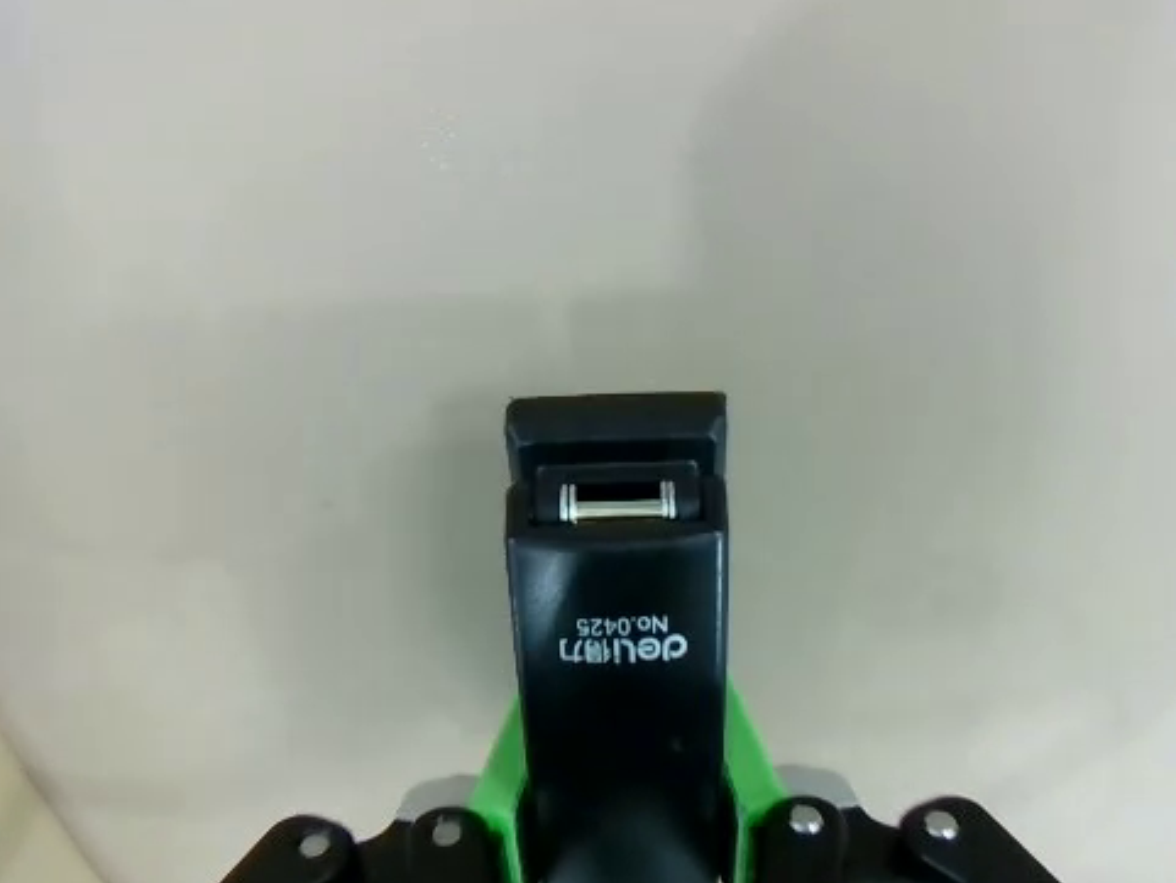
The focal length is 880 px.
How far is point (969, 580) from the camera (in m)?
0.192
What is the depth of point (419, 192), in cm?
14.6
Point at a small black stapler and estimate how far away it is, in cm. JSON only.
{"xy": [617, 605], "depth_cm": 11.0}
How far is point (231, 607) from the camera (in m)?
0.202
